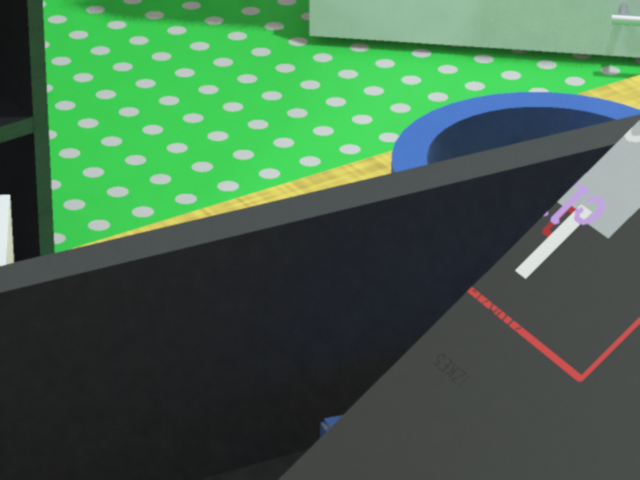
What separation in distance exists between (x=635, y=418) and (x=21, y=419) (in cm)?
20.9

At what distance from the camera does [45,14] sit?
8.459ft

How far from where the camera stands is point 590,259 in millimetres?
525

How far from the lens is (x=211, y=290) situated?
2.159 ft

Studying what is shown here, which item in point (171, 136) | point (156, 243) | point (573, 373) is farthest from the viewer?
point (171, 136)

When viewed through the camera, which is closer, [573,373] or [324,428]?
[573,373]

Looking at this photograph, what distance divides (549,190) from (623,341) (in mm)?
195

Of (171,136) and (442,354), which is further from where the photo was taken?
(171,136)

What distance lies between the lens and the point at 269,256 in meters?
0.662

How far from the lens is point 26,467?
656 mm

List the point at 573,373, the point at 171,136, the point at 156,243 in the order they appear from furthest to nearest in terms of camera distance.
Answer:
the point at 171,136
the point at 156,243
the point at 573,373

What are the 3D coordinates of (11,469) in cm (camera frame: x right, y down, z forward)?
(-7.9, 5.8, 65.4)

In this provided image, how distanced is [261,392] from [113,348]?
0.049 metres

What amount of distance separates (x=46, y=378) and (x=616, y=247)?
0.597 feet

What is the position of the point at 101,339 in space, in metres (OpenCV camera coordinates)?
(-0.055, 0.025, 0.649)

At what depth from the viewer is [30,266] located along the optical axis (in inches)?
25.16

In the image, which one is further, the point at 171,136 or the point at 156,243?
the point at 171,136

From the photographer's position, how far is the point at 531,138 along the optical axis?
33.06 inches

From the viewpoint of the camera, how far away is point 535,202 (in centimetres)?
69.6

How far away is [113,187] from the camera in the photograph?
226.0 centimetres

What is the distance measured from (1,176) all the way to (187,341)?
1.368 m

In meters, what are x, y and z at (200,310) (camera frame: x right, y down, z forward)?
(-0.031, 0.018, 0.659)
